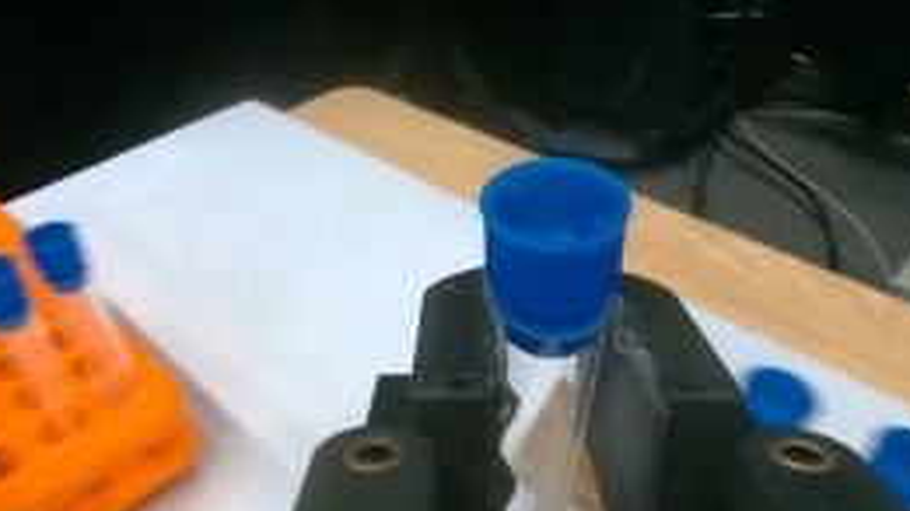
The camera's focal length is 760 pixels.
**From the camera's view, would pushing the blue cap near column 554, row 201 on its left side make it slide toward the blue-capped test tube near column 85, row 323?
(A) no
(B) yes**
A

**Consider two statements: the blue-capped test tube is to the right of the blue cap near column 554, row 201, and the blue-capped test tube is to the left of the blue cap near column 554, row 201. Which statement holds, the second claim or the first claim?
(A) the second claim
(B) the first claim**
A

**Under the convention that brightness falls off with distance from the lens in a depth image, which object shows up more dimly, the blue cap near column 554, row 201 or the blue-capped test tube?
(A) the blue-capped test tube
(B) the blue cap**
A

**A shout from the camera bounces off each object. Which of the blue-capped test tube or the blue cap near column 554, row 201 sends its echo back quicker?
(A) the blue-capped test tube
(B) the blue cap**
B

